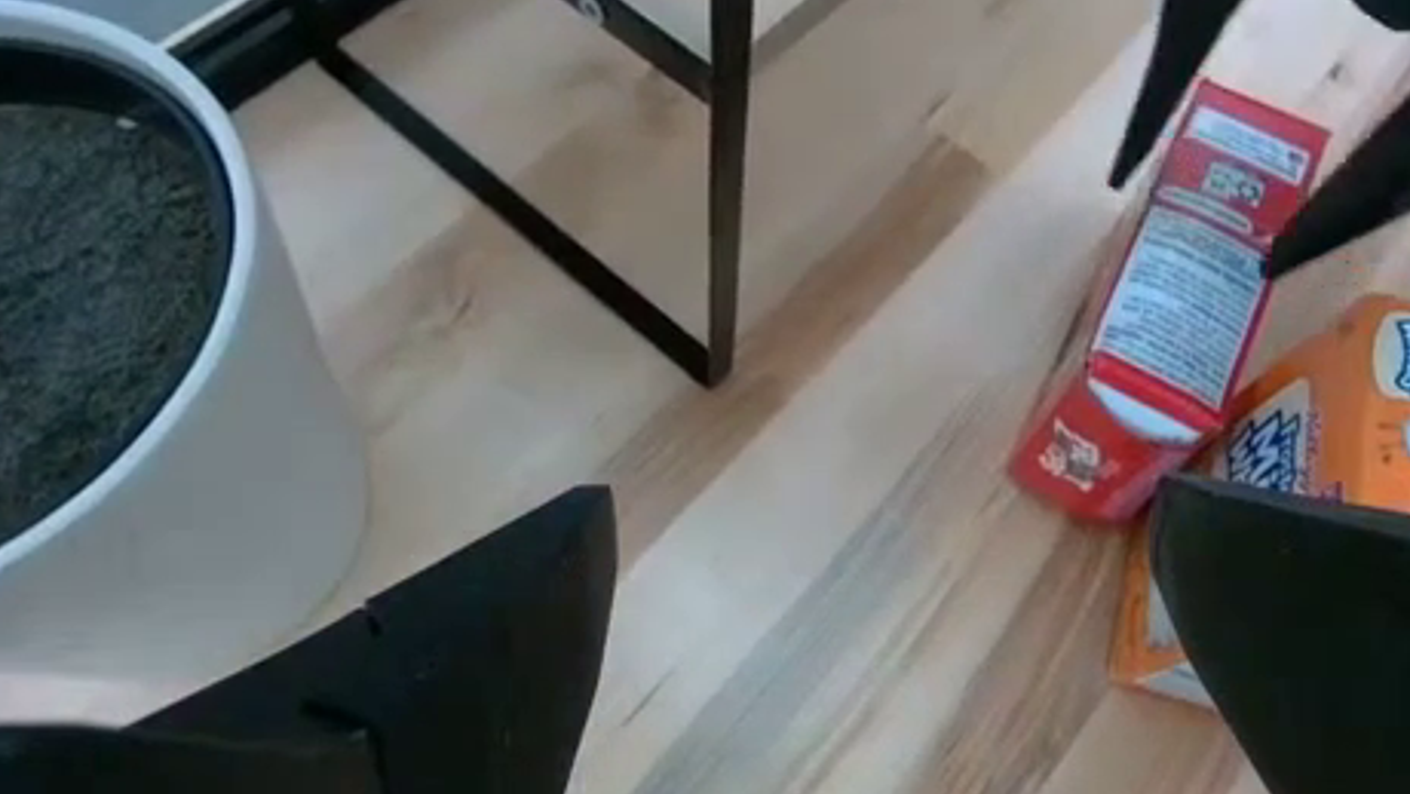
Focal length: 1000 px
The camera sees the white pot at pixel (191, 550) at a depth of 7.5 in.
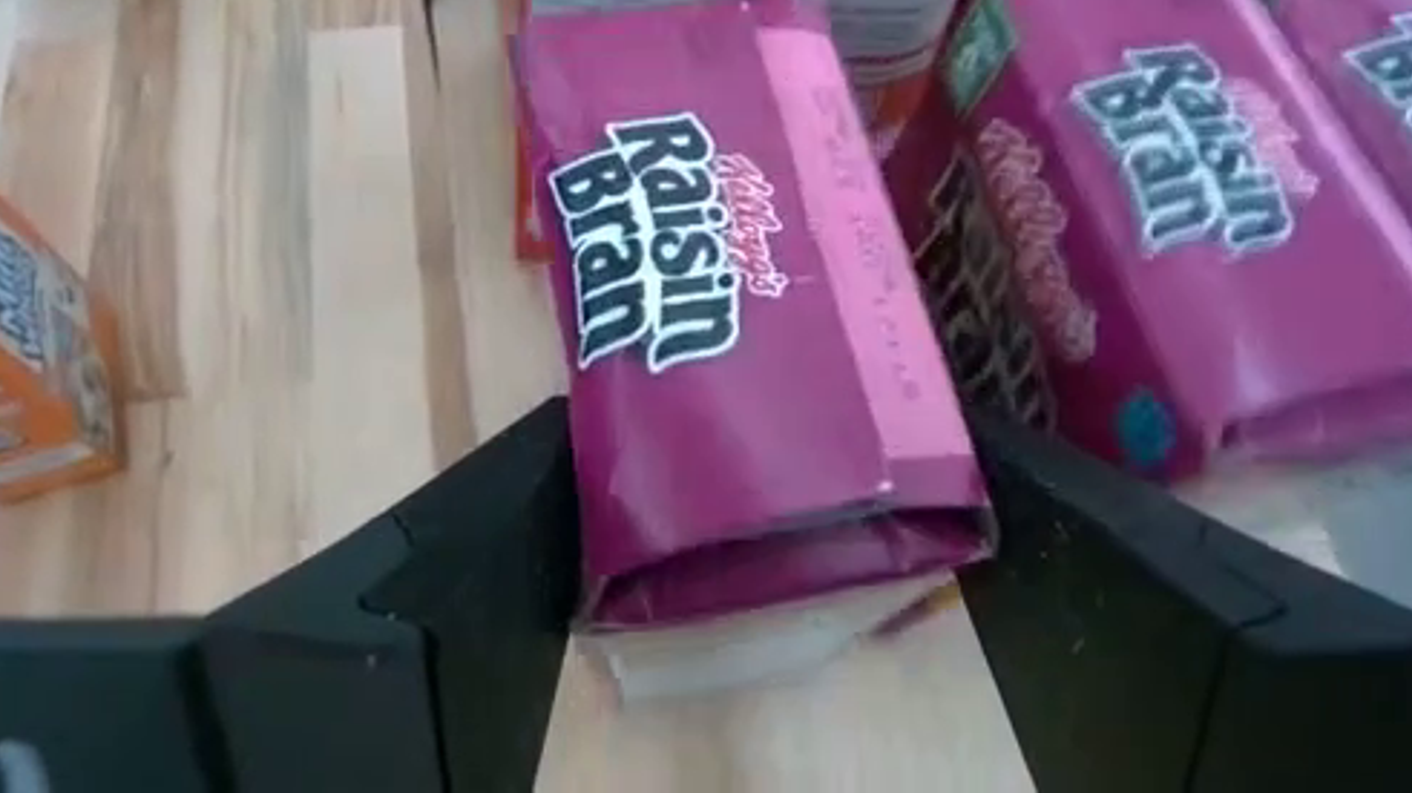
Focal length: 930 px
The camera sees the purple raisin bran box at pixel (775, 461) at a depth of 3.3 in.
